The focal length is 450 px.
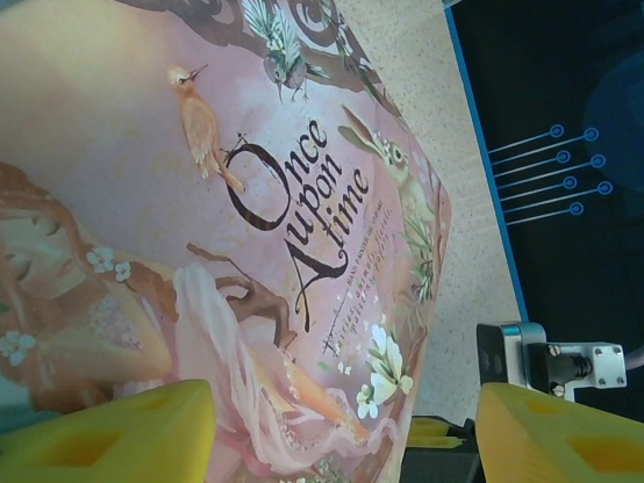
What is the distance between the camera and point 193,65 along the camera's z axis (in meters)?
0.131

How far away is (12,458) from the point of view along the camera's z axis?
0.207 feet

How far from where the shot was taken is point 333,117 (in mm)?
181

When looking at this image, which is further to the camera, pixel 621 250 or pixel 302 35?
pixel 621 250

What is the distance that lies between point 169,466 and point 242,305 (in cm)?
5.9

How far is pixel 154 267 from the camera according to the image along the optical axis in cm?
11.0

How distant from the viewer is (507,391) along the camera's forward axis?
81 millimetres

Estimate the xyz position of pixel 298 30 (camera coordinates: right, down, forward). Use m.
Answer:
(-0.009, -0.082, 0.174)

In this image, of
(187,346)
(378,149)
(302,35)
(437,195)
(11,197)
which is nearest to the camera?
(11,197)

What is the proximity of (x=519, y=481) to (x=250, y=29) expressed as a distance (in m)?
0.149

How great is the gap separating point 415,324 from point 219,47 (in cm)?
13.5

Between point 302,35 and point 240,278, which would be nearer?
point 240,278

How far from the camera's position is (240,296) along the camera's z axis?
0.129m

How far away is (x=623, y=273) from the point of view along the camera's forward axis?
58.4 centimetres

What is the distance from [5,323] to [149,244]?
0.034m

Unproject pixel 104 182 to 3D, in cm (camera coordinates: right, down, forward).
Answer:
(-5.0, -1.3, 10.4)

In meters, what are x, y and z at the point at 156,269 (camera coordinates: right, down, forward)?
(-0.040, 0.007, 0.110)

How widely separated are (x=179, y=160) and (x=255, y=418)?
73 mm

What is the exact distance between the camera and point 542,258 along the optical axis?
0.644 m

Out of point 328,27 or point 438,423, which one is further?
point 438,423

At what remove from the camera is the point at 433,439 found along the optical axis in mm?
224

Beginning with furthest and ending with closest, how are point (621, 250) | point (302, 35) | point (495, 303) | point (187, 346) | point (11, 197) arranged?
point (621, 250)
point (495, 303)
point (302, 35)
point (187, 346)
point (11, 197)
